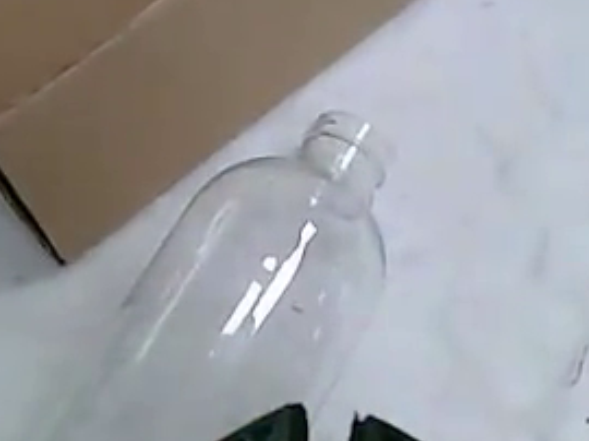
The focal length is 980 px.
direct distance point <31, 337>–point <319, 287> (cm): 6.4
range to point <29, 376> (cm): 21.5
range to point <563, 245> (cm): 21.5
